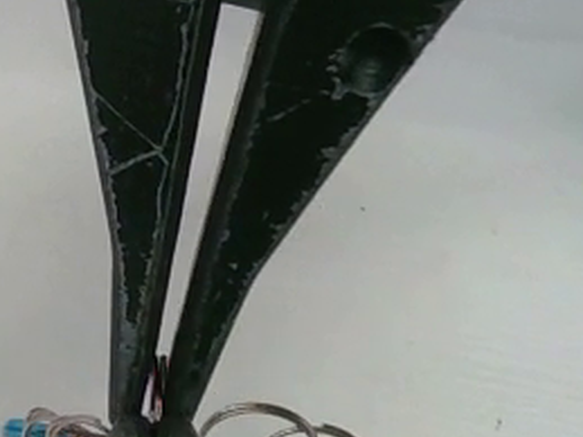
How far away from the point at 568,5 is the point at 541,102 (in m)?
0.06

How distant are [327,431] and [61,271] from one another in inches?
5.10

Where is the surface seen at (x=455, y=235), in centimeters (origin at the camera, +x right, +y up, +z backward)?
(6.6, -0.8, -37.6)

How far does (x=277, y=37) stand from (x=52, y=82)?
0.34 meters

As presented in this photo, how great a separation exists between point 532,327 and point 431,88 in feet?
0.41

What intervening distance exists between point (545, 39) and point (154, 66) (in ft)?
1.20

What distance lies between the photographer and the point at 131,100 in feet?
0.36

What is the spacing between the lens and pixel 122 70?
0.350 ft

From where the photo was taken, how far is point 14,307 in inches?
13.69

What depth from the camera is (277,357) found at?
34.1 cm

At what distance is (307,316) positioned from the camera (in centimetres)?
35.1

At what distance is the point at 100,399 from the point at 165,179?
0.23 metres

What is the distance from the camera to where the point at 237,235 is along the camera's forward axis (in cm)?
12.1

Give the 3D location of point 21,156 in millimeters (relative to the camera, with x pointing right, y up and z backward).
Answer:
(-123, 28, -392)

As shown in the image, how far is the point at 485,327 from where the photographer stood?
352 millimetres

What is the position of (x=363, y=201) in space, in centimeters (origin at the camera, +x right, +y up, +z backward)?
(2.9, 0.6, -38.4)

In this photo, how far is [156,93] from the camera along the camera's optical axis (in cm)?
10.9

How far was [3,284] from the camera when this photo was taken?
0.35 metres
